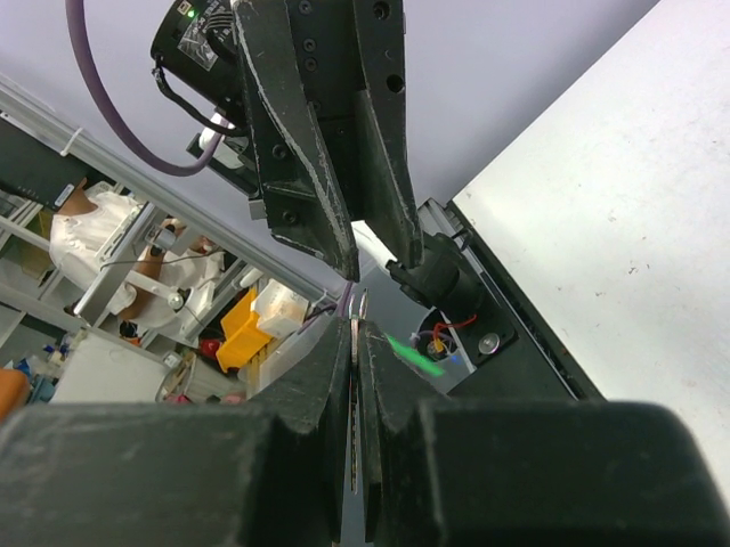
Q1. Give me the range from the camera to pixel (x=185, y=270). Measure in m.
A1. 1.580

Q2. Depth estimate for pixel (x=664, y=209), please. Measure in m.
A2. 0.500

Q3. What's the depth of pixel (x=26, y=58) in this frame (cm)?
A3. 62.7

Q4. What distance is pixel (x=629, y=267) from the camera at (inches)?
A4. 19.6

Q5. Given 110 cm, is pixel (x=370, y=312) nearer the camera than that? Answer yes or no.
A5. Yes.

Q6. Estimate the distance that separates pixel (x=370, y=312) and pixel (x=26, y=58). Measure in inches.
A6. 25.5

